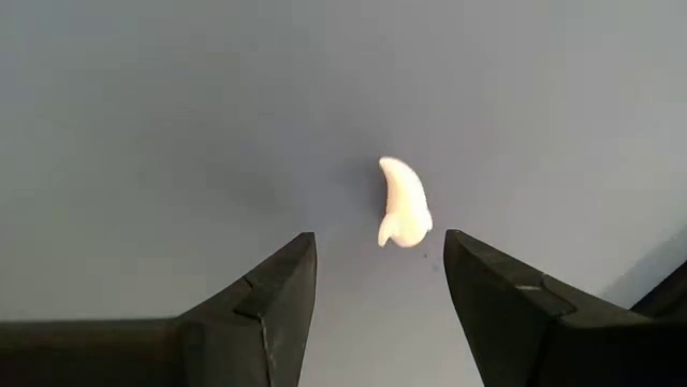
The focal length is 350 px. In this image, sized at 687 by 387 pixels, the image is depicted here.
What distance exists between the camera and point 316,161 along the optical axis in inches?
4.48

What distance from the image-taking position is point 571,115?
136mm

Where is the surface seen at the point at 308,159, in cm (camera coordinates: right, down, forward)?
(-1.1, -1.1, 11.3)

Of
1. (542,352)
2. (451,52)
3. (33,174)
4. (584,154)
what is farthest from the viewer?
(584,154)

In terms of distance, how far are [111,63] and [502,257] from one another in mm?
112

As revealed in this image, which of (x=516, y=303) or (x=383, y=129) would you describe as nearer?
(x=516, y=303)

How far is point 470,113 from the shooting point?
0.124 meters

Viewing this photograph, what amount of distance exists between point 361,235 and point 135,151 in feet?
0.252

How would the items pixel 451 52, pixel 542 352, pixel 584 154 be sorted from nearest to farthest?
pixel 542 352 < pixel 451 52 < pixel 584 154

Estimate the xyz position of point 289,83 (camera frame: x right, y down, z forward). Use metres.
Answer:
(-0.016, -0.033, 0.104)

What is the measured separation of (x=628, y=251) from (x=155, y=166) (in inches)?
8.30

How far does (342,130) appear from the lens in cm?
11.3

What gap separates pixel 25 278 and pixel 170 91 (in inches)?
2.74

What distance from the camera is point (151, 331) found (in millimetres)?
34

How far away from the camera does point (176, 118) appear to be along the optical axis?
99mm

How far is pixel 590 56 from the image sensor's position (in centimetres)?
13.0

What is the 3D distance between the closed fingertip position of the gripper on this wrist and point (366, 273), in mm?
27

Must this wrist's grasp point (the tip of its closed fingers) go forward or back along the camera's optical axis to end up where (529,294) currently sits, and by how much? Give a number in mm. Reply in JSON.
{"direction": "back", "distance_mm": 43}

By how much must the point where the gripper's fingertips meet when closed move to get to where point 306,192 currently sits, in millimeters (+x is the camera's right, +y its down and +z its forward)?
(-23, -18, 7)

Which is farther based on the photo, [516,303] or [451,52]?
[451,52]

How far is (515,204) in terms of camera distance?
0.142 metres

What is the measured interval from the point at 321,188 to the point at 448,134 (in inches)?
1.93

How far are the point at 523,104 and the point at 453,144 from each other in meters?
0.031

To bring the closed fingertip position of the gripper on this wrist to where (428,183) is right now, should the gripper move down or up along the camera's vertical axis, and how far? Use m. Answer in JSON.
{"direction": "up", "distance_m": 0.022}

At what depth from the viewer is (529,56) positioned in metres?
0.123

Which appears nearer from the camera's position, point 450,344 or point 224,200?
point 224,200

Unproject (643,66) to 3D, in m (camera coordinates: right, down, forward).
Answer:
(0.120, -0.050, 0.138)
